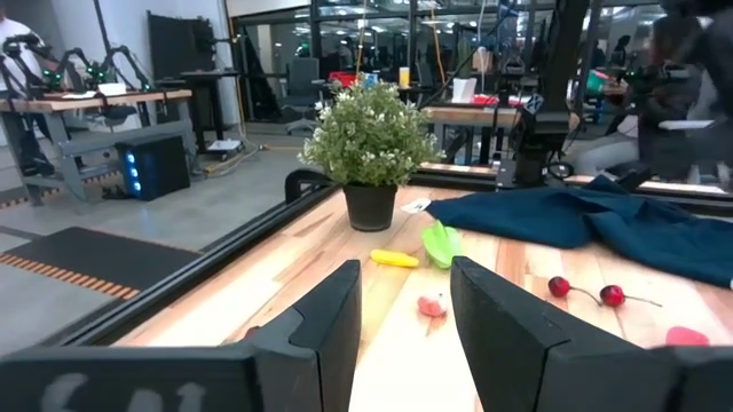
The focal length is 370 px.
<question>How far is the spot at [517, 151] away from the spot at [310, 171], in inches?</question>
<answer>That's roughly 16.1in.</answer>
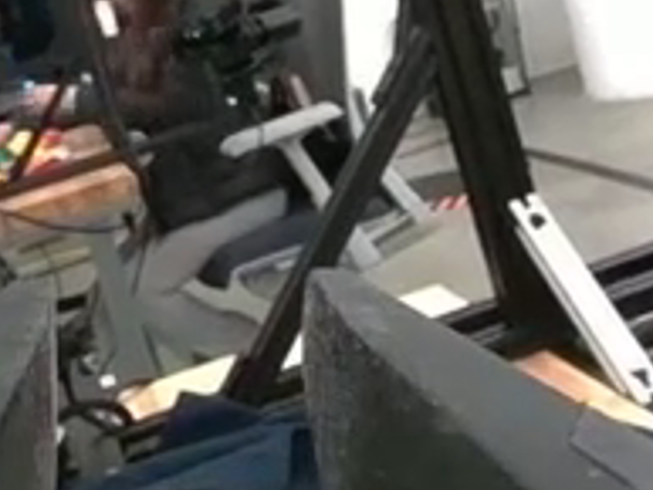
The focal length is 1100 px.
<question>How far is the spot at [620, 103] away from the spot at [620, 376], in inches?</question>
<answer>That's roughly 163.0in.</answer>
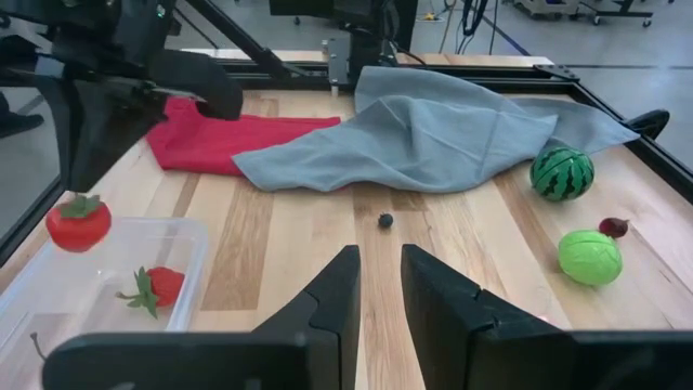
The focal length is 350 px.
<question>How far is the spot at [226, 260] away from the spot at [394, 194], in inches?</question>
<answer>That's roughly 7.6in.</answer>
